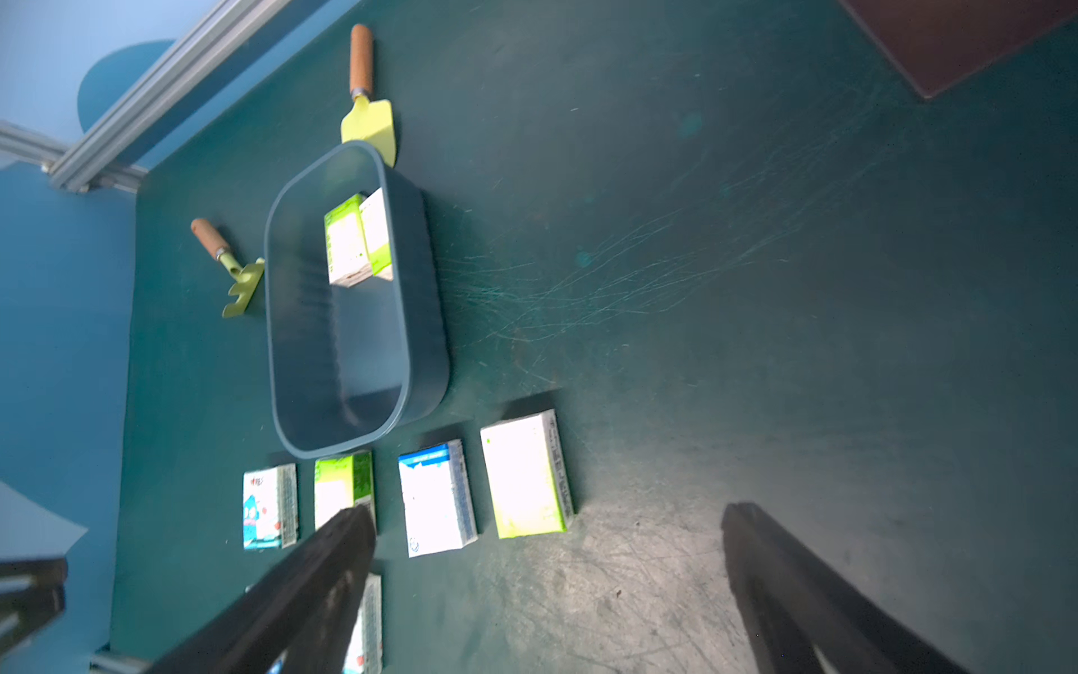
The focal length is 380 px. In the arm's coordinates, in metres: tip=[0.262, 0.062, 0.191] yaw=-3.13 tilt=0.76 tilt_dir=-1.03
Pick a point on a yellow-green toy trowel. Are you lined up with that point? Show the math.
Yellow-green toy trowel: pixel (368, 122)
Going straight down, the gripper lands at: (656, 443)
Offset right in the picture: about -0.286 m
Offset up in the picture: about 0.297 m
Picture right, in the arm's axes = (cos(yaw), sin(yaw)) = (cos(-3.13), sin(-3.13)) = (-1.000, -0.012)
Picture up, in the arm's axes = (-sin(yaw), cos(yaw)) = (0.012, -1.000)
Move = offset right * picture right + offset up * picture up = -0.286 * (-1.000, -0.012) + 0.297 * (0.012, -1.000) = (0.290, -0.294) m
Goal = tip + move = (0.262, 0.062) + (0.290, -0.294) = (0.552, -0.232) m
Length of the move = sqrt(0.290^2 + (-0.294)^2) = 0.413 m
Lined up (within 0.02 m)? 0.413 >= 0.02, so no
